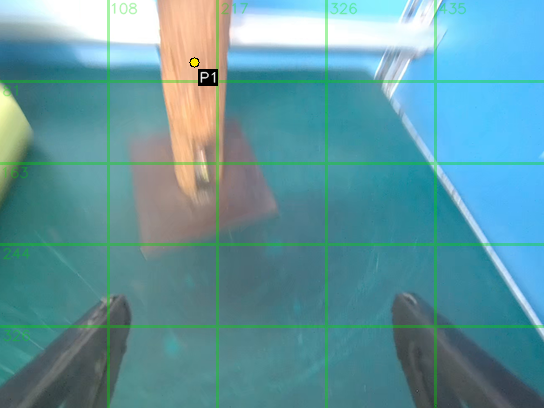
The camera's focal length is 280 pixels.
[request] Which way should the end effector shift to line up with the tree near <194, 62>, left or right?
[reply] left
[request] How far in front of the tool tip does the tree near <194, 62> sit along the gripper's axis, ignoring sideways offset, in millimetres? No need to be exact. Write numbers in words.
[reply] one hundred forty-three millimetres
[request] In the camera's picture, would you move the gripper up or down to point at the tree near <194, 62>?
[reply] up
